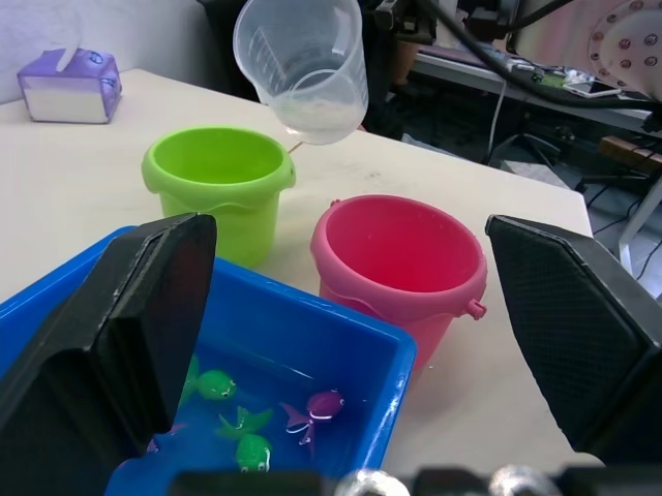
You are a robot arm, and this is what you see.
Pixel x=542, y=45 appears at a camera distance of twenty-six centimetres.
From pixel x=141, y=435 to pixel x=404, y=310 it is nineteen centimetres.
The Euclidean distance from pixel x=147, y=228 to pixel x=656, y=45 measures twenty-nine centimetres.
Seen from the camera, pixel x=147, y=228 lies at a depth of eight centimetres.
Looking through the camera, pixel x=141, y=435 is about seven centimetres away.
